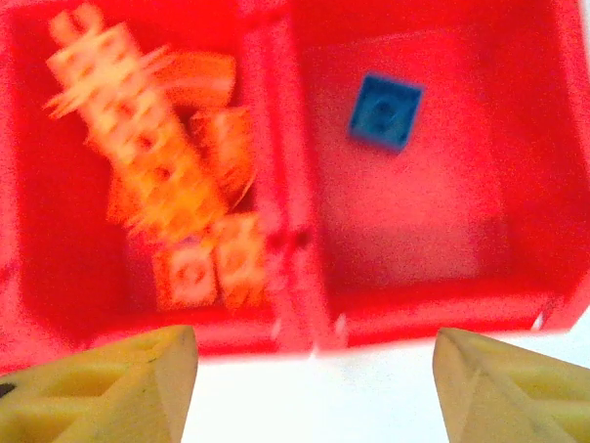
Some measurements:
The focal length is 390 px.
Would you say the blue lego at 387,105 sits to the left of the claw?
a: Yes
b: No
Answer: b: No
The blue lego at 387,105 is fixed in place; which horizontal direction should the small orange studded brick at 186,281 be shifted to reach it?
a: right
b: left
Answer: a: right
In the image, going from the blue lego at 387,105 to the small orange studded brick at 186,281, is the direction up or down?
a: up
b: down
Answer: b: down
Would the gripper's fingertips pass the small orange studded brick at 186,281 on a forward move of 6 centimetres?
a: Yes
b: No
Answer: b: No
